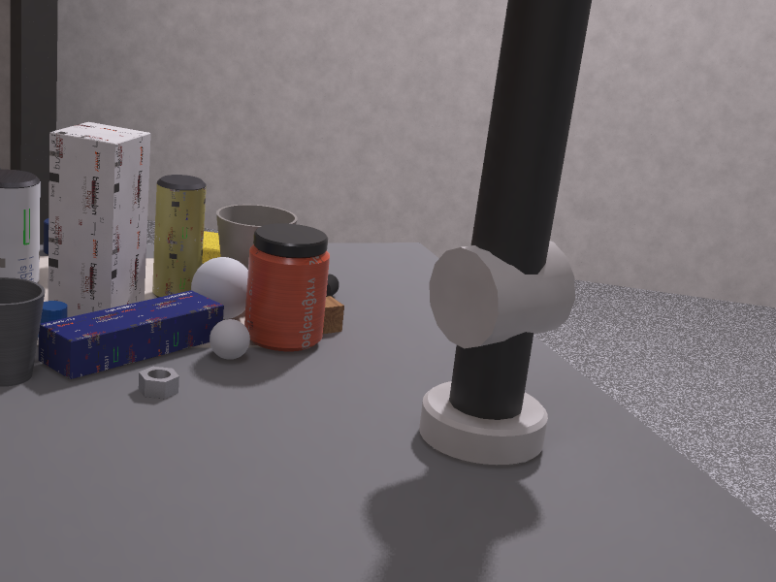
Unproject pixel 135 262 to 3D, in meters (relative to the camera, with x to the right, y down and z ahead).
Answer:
(-0.261, -0.030, 1.193)

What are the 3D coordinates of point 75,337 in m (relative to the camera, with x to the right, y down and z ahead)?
(-0.286, 0.042, 1.057)

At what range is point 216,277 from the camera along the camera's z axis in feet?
3.960

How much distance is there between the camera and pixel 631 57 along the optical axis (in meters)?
3.999

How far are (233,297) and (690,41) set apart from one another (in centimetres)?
311.6

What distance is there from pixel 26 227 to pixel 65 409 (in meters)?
0.306

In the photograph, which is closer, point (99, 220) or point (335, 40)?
point (99, 220)

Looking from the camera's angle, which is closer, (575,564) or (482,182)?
(575,564)

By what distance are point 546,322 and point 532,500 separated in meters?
0.150

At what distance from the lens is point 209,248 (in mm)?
1388

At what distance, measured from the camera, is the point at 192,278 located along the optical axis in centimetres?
127.3

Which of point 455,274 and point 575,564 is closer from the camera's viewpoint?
point 575,564

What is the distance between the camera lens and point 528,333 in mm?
983

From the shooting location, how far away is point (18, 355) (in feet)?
3.385

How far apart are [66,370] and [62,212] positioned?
0.176m

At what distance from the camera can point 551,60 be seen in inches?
35.22

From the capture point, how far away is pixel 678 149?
4.075 metres
